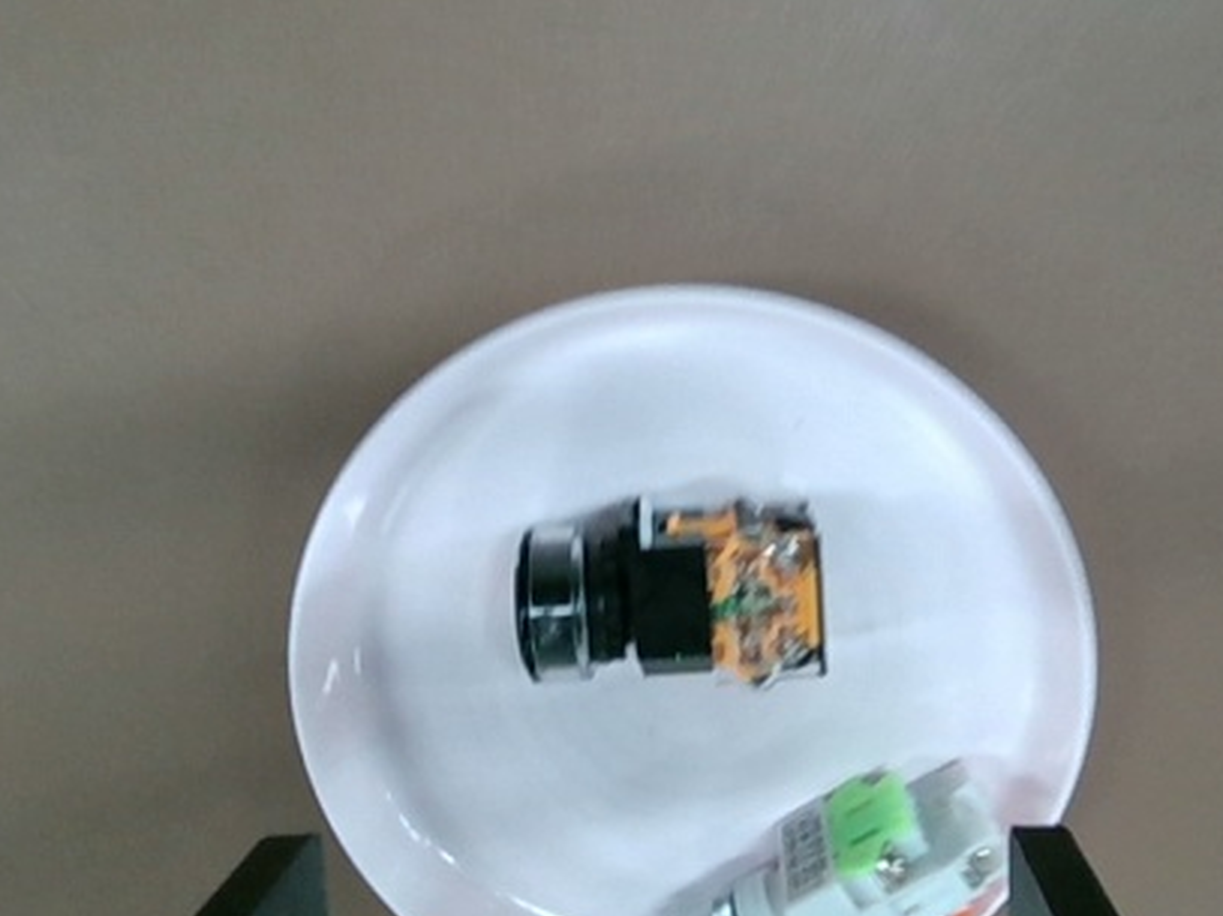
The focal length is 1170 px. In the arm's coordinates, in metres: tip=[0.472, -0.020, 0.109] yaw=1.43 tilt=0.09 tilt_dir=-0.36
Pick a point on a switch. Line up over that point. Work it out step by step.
Switch: pixel (671, 599)
Going straight down, the gripper lands at: (696, 624)
Gap right in the picture ≈ -0.005 m
Gap up in the picture ≈ 0.005 m
Picture right, in the arm's axes = (cos(yaw), sin(yaw)) = (cos(1.43), sin(1.43)) = (0.140, 0.990)
Picture up, in the arm's axes = (-sin(yaw), cos(yaw)) = (-0.990, 0.140)
Move = gap right · picture right + gap up · picture up = -0.005 · (0.140, 0.990) + 0.005 · (-0.990, 0.140) = (-0.006, -0.004) m
Goal = tip + move = (0.472, -0.020) + (-0.006, -0.004) = (0.466, -0.024) m
Distance to move = √((-0.006)² + (-0.004)²) = 0.007 m
Lined up before moving (within 0.02 m)? 0.007 < 0.02, so yes
